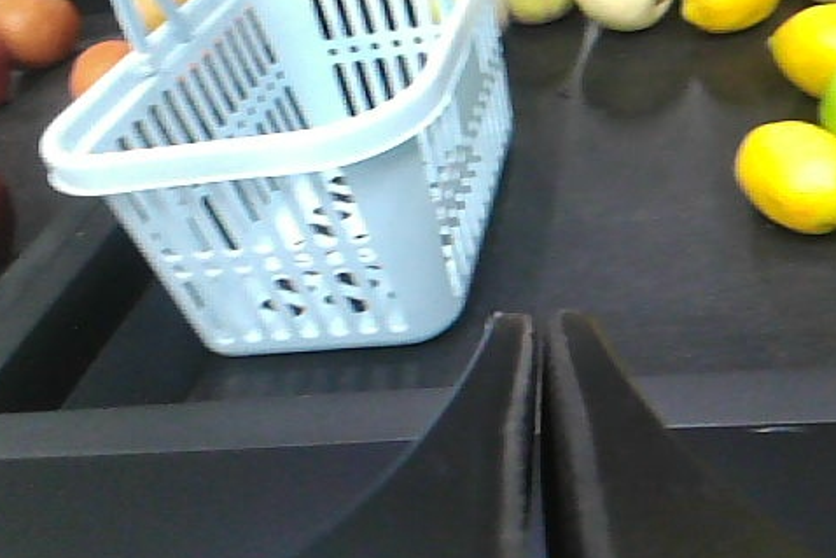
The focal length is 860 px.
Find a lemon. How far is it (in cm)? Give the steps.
Pixel: (800, 172)
Edges: (774, 221), (831, 135)
Size in the image = sqrt((831 - 774)**2 + (221 - 135)**2) = 103 px
Real size ~ 5.6 cm
Distance = focal length * real size / size in the image = 860 * 5.6 / 103 = 46.8 cm
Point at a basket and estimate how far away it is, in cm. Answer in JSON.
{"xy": [294, 146], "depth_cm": 36.4}
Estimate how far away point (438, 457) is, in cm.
8.0
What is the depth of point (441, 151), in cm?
44.2
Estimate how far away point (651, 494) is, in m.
0.07
